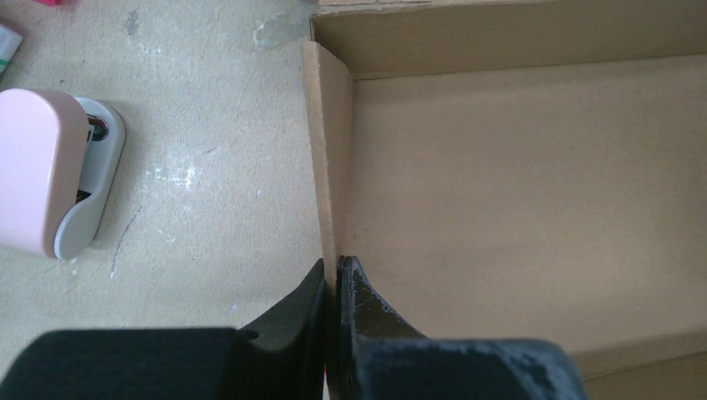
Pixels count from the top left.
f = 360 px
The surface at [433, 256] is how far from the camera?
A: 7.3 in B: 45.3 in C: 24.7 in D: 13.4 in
A

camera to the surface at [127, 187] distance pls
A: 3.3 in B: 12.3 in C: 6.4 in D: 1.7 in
C

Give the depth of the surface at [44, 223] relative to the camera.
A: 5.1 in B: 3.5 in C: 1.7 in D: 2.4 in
A

